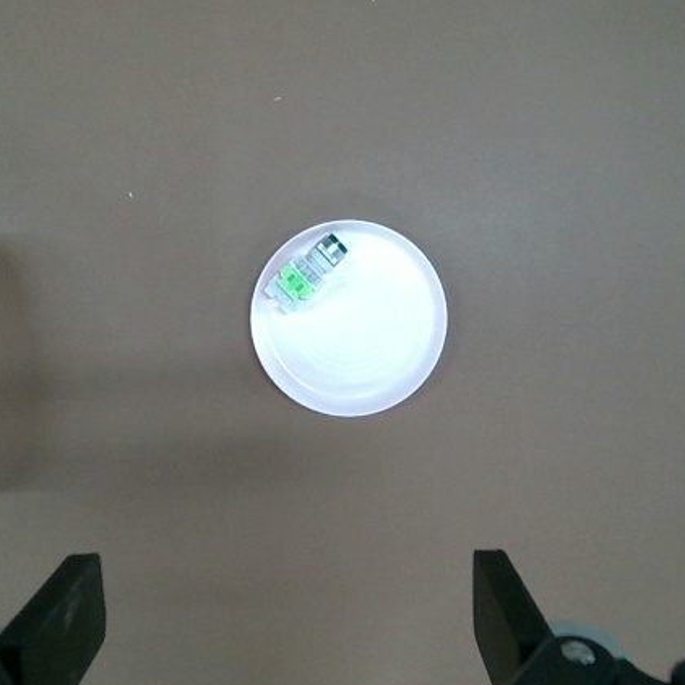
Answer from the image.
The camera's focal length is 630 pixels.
Moving straight along its axis, the tool tip reaches the level of the plate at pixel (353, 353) after 44.5 centimeters.
The off-center distance of the plate from the gripper centerline is 3.7 centimeters to the right.
